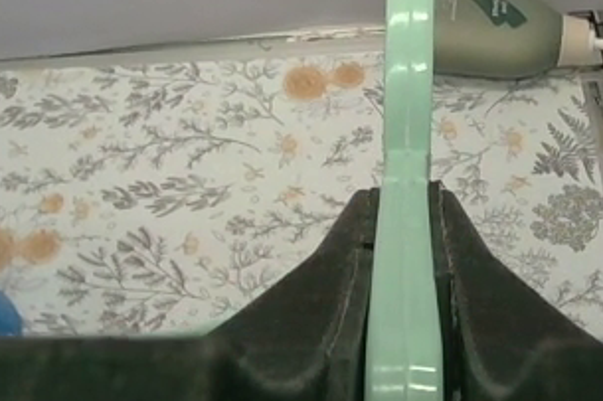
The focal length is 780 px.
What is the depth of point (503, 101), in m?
0.700
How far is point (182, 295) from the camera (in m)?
0.599
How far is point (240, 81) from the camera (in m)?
0.712
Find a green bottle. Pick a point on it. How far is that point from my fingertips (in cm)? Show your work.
Where the fingertips would meet: pixel (406, 207), depth ~ 14.9 cm
Green bottle: pixel (503, 30), depth ~ 67.0 cm
Forward = object depth - fingertip depth = 67.0 - 14.9 = 52.1 cm
Right of the fingertips ~ 7.8 cm
Down from the fingertips ~ -8.5 cm
Total distance = sqrt(forward**2 + right**2 + down**2) = sqrt(52.1**2 + 7.8**2 + (-8.5)**2) = 53.4 cm
